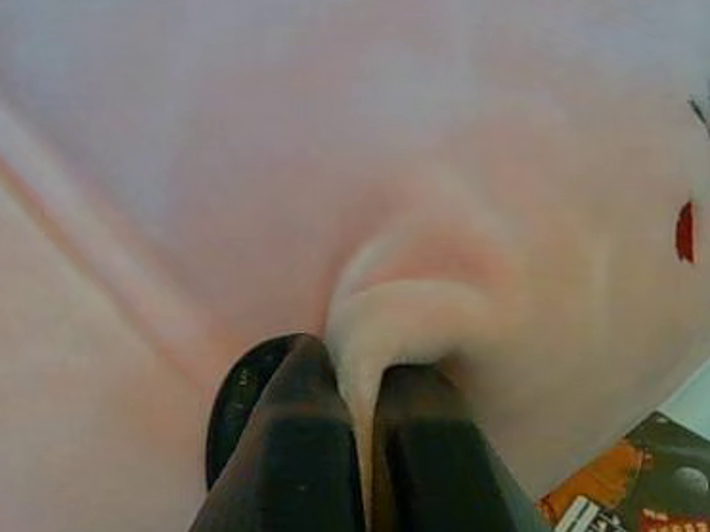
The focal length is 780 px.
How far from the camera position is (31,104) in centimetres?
10.8

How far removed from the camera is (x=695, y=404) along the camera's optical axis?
7.08 inches

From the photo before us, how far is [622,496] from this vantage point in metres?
0.170

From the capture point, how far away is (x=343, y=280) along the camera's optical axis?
9.8 centimetres

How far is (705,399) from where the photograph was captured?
0.182 m

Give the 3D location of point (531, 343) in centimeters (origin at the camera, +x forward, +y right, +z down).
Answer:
(12.3, 2.7, 1.2)

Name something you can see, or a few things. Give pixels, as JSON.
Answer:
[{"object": "pink pillow", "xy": [253, 96]}]

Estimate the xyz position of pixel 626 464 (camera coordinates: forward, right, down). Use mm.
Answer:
(167, 57, 42)

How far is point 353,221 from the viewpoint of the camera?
0.099 metres

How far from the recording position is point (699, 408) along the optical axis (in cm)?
18.0

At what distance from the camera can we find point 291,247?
103 millimetres
